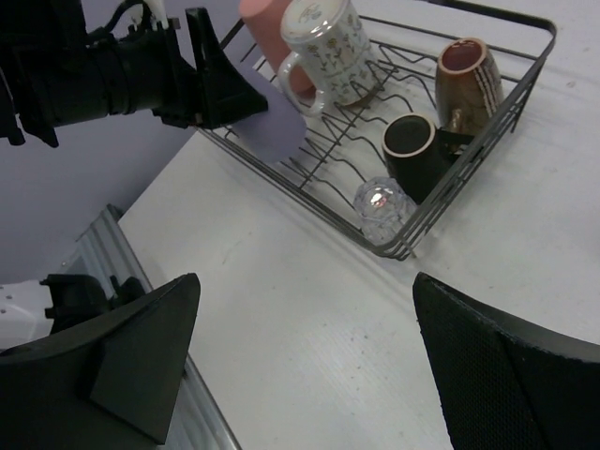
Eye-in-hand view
1. In image pixels, stepping by dx = x of the black mug near (417, 158) minus x of the pink tumbler moves you which way, left or right?
right
2. If you stuck a marker halfway between the black mug near (417, 158) and the pink tumbler, which side of the marker would the black mug near (417, 158) be on, left or right?
right
